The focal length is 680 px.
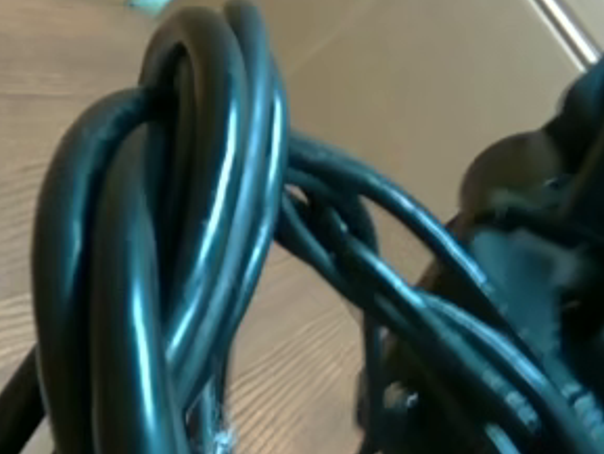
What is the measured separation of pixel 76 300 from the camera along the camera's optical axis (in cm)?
6.9

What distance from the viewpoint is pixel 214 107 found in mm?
82

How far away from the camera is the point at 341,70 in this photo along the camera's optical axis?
0.960m

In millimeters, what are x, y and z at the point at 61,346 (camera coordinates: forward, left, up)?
(67, 25, -12)

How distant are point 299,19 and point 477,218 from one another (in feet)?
2.747

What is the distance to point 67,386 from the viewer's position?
6.6 cm

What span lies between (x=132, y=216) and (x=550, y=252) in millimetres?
139

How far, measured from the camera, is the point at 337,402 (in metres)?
0.835

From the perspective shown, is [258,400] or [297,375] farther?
[297,375]

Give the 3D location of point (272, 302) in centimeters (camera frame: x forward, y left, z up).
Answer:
(85.0, 3.9, -9.4)

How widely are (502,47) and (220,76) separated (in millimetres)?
861

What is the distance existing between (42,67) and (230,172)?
733mm

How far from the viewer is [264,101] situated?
0.280ft

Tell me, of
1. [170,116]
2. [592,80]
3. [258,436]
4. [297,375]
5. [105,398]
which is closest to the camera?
[105,398]

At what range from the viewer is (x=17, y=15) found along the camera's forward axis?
0.750 meters

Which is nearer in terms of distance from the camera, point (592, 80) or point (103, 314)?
point (103, 314)

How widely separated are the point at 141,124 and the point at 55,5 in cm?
84.9

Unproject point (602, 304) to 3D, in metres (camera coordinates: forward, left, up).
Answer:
(0.180, -0.074, -0.019)

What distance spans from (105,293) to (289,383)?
730mm

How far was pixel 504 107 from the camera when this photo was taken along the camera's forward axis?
0.892 m

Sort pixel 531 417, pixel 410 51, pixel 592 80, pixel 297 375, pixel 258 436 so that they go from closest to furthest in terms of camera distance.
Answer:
pixel 531 417
pixel 592 80
pixel 258 436
pixel 297 375
pixel 410 51

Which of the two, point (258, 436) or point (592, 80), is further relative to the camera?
point (258, 436)

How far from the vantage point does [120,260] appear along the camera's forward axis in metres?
0.069
